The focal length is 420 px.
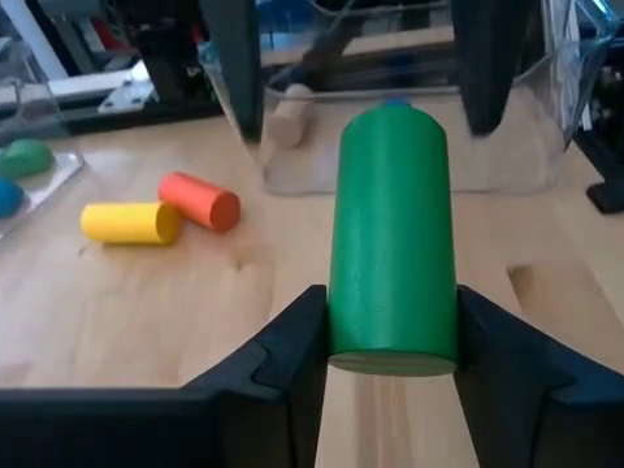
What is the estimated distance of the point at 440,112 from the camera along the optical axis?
0.392 m

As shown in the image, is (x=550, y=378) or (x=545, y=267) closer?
(x=550, y=378)

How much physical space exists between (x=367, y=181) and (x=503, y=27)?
0.046 metres

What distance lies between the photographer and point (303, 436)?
0.073 meters

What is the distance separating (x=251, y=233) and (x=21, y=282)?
0.168 meters

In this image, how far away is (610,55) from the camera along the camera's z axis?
40.3 cm

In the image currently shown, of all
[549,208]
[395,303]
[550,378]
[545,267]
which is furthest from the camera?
[549,208]

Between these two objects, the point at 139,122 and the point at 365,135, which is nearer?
the point at 365,135

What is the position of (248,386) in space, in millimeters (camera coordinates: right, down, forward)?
(-9, 22, 61)

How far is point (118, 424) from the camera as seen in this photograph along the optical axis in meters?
0.037

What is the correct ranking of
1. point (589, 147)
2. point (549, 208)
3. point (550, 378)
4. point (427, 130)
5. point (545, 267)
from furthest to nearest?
1. point (589, 147)
2. point (549, 208)
3. point (545, 267)
4. point (427, 130)
5. point (550, 378)

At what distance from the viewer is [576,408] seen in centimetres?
5.1

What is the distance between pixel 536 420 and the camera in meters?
0.060

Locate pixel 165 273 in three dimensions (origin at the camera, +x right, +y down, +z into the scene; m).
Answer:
(-0.099, 0.027, 0.296)

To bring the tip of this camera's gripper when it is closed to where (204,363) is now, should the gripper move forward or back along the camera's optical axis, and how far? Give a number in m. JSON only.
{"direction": "forward", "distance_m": 0.128}

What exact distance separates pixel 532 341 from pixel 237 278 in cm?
22.6

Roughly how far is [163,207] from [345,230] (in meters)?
0.240

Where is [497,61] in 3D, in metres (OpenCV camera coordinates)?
(0.042, -0.039, 0.093)

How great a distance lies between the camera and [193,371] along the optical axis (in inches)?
9.23

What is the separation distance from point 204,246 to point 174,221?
30 millimetres

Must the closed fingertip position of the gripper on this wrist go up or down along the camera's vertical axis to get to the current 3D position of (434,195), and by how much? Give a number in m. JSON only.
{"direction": "up", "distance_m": 0.029}

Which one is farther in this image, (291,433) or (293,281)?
(293,281)

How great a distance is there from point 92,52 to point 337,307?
2506mm

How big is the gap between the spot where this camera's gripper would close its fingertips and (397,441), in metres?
0.108

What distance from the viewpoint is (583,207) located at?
26.7 cm

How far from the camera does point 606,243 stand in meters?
0.242

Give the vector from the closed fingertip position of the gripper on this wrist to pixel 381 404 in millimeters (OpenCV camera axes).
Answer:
(14, 62, 91)
